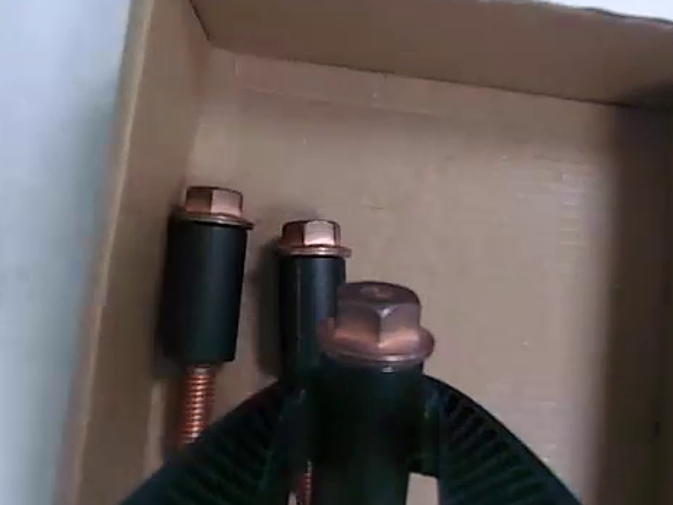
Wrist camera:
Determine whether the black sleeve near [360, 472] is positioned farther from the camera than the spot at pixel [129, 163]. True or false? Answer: false
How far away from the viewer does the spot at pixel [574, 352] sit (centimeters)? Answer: It's roughly 18.8 cm from the lens.
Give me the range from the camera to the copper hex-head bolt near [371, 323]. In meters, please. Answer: 0.113 m, roughly.
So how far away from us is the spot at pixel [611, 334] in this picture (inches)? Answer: Looks like 7.5 in.
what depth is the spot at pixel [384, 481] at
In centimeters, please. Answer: Close to 11.9 cm.
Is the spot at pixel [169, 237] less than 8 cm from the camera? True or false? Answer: false
